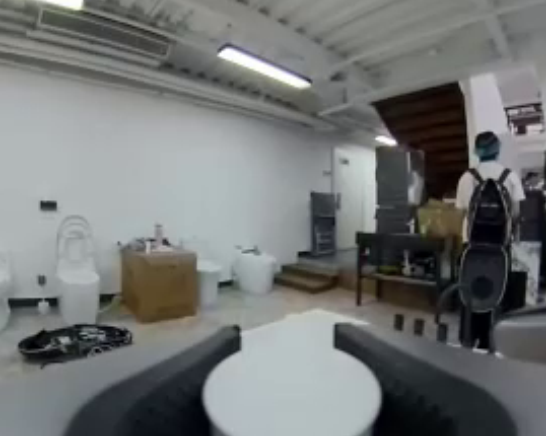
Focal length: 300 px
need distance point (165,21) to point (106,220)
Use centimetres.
~213.9 cm
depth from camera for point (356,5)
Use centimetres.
~218.5 cm
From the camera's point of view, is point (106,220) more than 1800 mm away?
Yes
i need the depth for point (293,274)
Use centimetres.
~441.5 cm
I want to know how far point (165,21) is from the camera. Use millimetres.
~2465 mm
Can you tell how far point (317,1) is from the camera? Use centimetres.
~216.3 cm
